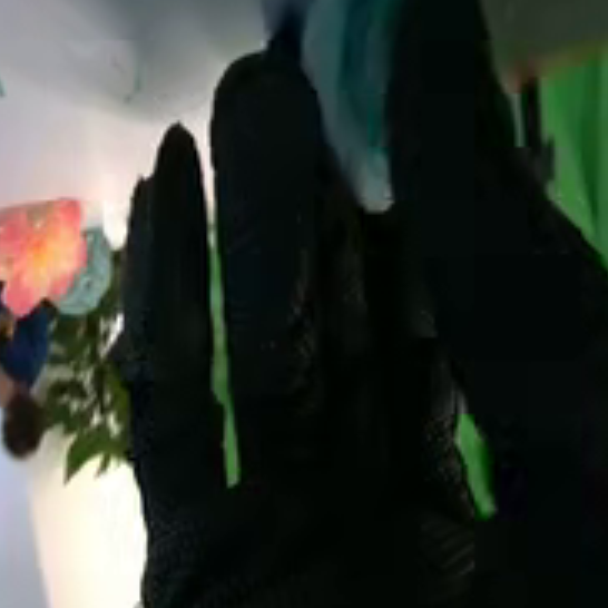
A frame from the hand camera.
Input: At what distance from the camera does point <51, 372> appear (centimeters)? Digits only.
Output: 270.9
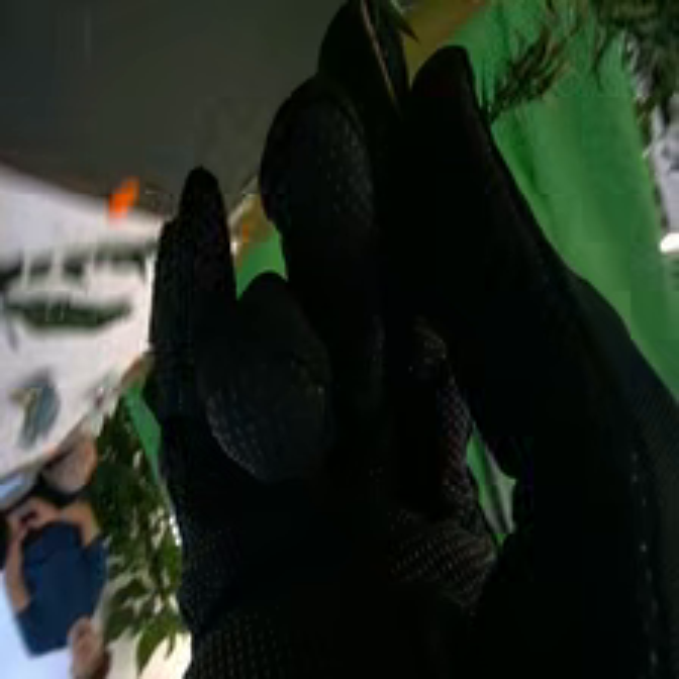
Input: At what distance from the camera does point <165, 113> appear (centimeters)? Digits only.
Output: 17.8
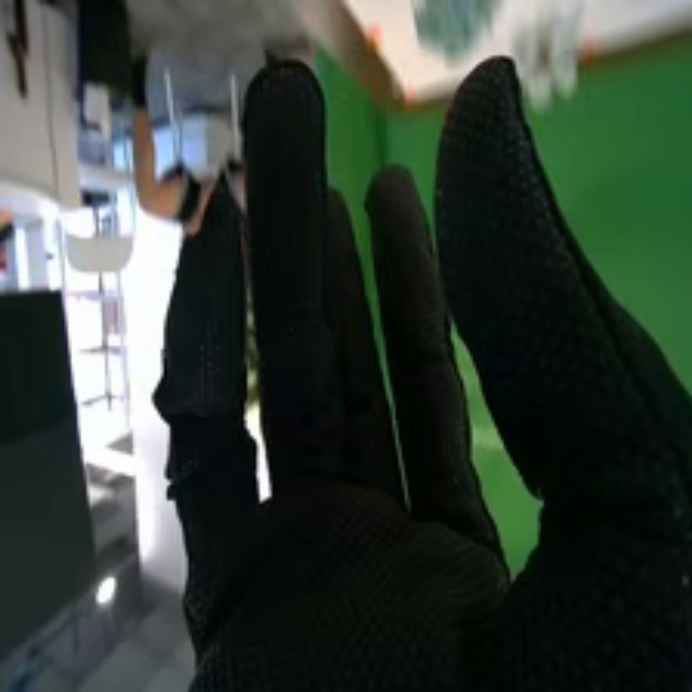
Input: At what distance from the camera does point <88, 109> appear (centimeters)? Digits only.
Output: 164.7
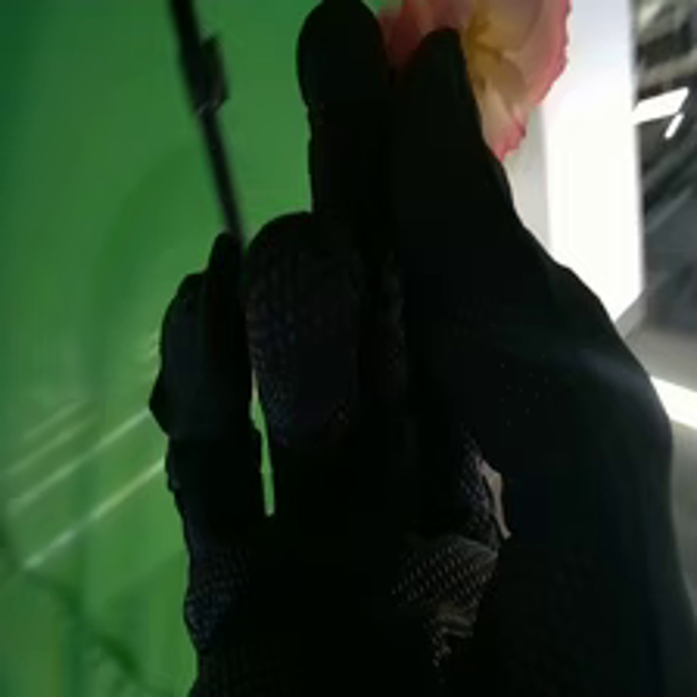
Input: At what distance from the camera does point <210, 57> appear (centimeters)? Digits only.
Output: 29.5
